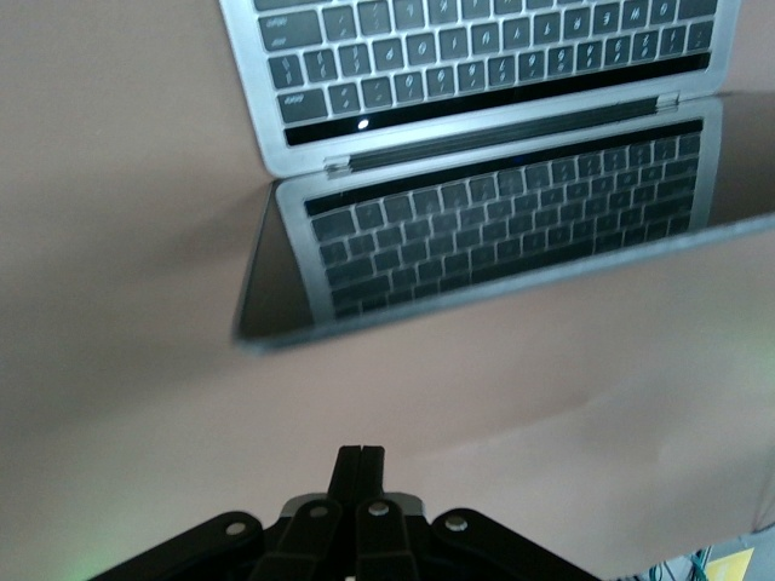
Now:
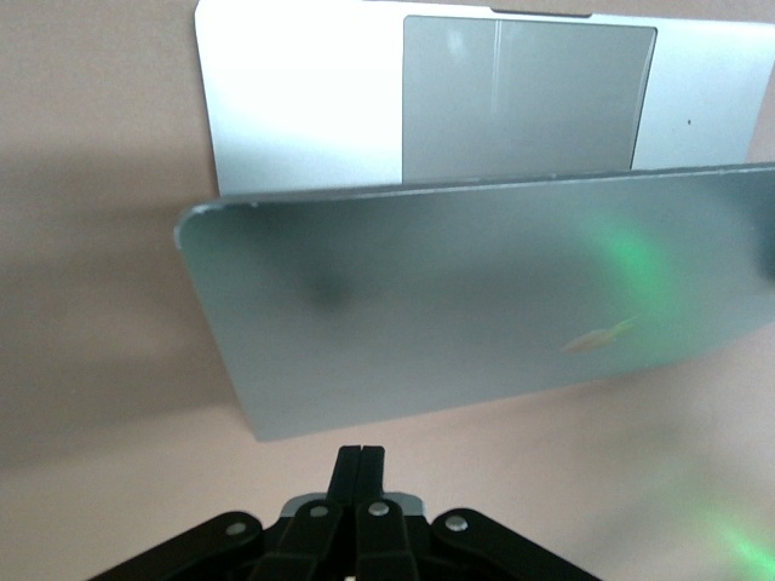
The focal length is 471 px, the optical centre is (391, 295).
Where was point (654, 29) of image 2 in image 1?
out of view
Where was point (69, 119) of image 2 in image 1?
out of view
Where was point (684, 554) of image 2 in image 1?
[739, 350]
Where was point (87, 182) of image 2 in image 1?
out of view
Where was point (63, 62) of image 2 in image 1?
out of view
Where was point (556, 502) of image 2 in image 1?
[588, 278]
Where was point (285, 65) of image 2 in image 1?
out of view
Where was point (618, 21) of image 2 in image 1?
out of view
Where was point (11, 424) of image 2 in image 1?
[52, 166]
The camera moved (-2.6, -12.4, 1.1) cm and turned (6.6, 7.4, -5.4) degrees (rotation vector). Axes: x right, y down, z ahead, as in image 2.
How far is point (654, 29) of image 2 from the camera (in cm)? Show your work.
Match in image 1: out of view, so can't triangulate
Estimated depth ~ 23.8 cm
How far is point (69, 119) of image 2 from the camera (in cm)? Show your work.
Match in image 1: out of view, so can't triangulate
Estimated depth ~ 18.7 cm
